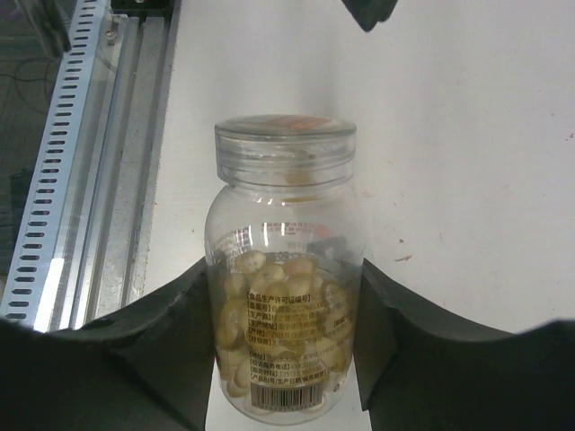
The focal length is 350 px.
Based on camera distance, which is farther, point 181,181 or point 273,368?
point 181,181

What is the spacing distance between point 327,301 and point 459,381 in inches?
1.81

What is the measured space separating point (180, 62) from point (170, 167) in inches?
4.95

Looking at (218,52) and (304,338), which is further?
(218,52)

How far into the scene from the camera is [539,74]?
0.363 metres

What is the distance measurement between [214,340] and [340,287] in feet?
0.166

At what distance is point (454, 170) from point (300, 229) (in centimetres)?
29.4

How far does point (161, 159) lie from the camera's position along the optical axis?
1.142ft

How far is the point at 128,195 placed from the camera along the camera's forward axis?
34.1 cm

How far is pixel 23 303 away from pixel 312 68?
0.360 m

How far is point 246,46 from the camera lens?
38.4 cm

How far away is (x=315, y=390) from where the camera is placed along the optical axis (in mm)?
110

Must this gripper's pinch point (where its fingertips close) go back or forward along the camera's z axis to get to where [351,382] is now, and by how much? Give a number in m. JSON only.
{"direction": "forward", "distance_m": 0.135}

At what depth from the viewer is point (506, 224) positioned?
0.318 metres

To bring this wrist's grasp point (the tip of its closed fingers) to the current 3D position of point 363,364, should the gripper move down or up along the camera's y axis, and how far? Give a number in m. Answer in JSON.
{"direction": "down", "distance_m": 0.030}

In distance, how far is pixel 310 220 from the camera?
9.1 centimetres

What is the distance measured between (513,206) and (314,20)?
28.7 cm

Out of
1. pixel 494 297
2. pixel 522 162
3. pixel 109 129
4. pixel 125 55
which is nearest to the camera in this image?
pixel 494 297

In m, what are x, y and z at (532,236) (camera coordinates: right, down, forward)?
(0.221, 0.017, 0.314)

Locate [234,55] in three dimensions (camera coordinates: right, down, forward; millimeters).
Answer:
(-60, -178, 381)

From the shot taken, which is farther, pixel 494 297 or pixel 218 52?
pixel 218 52

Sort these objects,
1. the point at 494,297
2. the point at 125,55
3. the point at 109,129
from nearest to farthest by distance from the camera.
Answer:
the point at 494,297 < the point at 109,129 < the point at 125,55

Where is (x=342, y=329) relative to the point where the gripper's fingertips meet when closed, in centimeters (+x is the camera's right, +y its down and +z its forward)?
(1.8, 1.7, -4.3)

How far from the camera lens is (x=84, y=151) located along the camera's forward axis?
357mm

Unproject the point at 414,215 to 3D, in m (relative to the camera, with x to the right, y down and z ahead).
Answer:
(0.116, -0.003, 0.323)

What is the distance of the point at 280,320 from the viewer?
9.7 cm

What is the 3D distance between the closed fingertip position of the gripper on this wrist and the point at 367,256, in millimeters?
179
